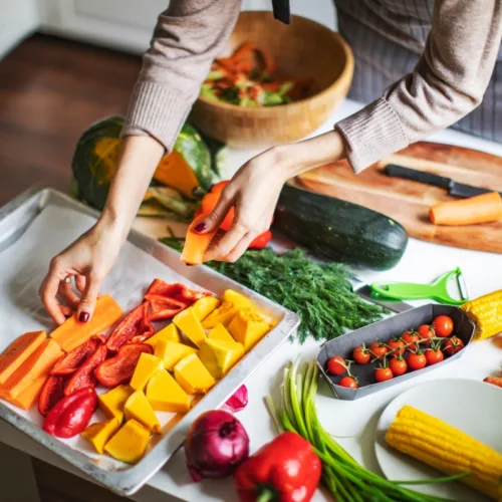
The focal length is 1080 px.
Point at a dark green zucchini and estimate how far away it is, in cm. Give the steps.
Location: (339, 229)
Edges: (277, 207), (404, 252)
Size in the image = √((404 - 277)² + (252 - 207)²) = 135 px
True size ≈ 19.1 cm
Distance = focal length × true size / size in the image = 1080 × 19.1 / 135 = 152.8 cm
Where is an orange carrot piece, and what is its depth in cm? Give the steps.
Location: (88, 328)
Edges: (58, 342), (118, 306)
Size in the image = √((118 - 58)² + (342 - 306)²) = 70 px
True size ≈ 9.2 cm
Distance = focal length × true size / size in the image = 1080 × 9.2 / 70 = 141.9 cm
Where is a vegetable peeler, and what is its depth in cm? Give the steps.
Location: (424, 289)
Edges: (371, 291), (466, 288)
Size in the image = √((466 - 371)² + (291 - 288)²) = 95 px
True size ≈ 12.9 cm
Distance = focal length × true size / size in the image = 1080 × 12.9 / 95 = 146.7 cm
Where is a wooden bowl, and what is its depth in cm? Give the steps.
Location: (293, 61)
Edges: (219, 140), (337, 33)
Size in the image = √((337 - 219)² + (140 - 33)²) = 159 px
True size ≈ 25.1 cm
Distance = focal length × true size / size in the image = 1080 × 25.1 / 159 = 170.5 cm
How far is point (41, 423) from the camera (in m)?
1.297
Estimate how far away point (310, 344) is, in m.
1.407
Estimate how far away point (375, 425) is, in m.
1.303
